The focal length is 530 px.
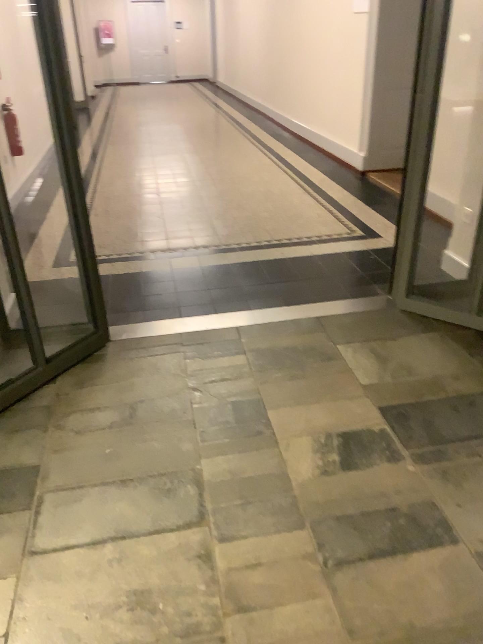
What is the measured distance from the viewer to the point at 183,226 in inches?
173

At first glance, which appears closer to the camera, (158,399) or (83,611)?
(83,611)

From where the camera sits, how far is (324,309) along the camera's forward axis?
10.0ft

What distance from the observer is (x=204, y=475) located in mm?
1909

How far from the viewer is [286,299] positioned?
3.17 metres

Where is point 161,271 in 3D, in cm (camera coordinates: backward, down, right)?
(-356, -29, -53)

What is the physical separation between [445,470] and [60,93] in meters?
2.10

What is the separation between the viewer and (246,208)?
4.69 metres

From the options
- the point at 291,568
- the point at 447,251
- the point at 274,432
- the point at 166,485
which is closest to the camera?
the point at 291,568

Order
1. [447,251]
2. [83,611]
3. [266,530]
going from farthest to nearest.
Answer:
[447,251]
[266,530]
[83,611]

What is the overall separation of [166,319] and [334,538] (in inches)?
63.4

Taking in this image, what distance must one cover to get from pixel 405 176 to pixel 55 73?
5.60 ft

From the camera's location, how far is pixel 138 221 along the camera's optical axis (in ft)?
14.8

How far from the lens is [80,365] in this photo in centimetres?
259

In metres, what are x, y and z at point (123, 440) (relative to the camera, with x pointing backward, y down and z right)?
(-2.10, 0.49, -0.46)

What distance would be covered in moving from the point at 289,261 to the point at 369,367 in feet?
4.45

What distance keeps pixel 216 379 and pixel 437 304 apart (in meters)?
1.38

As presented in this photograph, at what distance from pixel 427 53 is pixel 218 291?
1.68 metres

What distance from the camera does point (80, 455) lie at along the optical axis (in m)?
2.04

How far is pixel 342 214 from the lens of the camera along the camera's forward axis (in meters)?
4.66

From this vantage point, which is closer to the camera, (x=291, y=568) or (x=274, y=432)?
(x=291, y=568)

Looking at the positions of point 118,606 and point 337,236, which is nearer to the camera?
point 118,606

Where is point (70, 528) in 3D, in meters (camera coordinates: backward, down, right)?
(-1.74, 0.70, -0.56)
